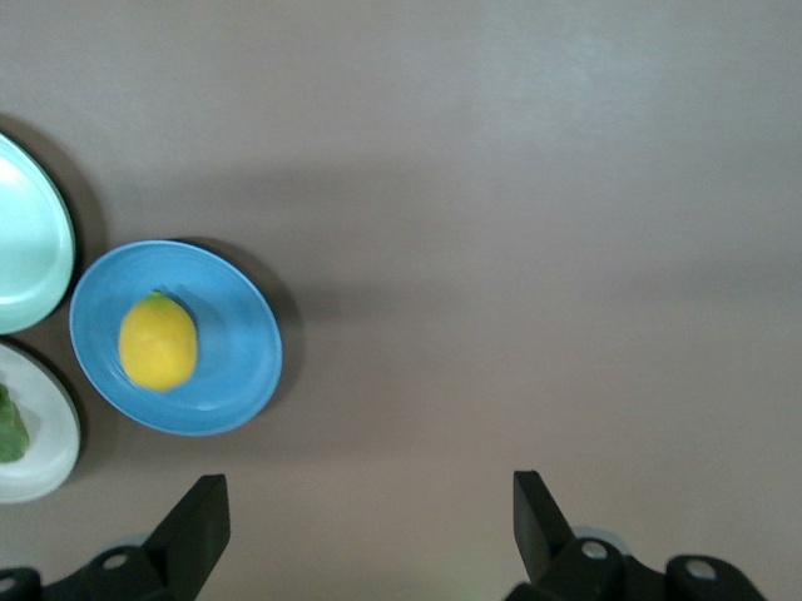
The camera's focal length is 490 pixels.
Length of the lemon? Answer in a sentence.
The span of the lemon along its longest direction is 8.8 centimetres.
In three-dimensional space, how far apart are the blue plate at (239, 357) and the lemon at (157, 342)? Answer in a sentence.
The blue plate and the lemon sit about 8.0 centimetres from each other.
